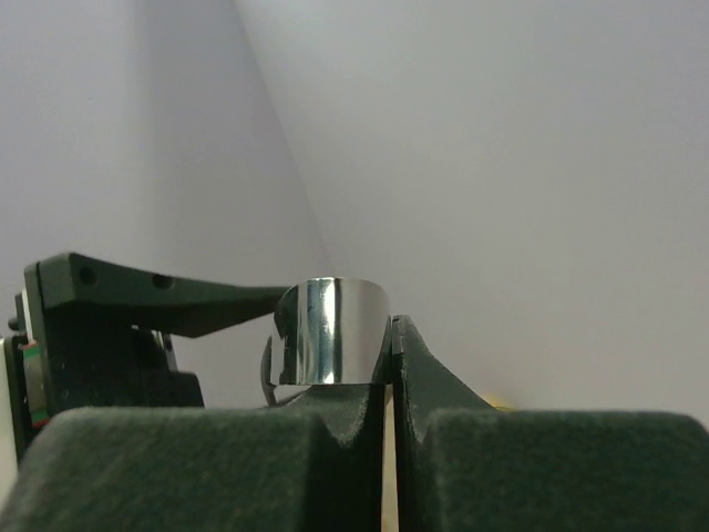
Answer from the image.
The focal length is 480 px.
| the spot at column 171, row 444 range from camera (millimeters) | 34 |
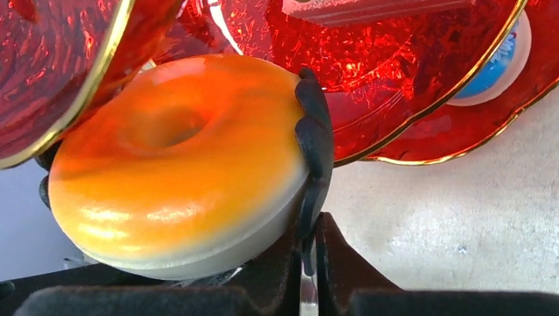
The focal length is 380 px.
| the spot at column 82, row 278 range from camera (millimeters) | 144 |
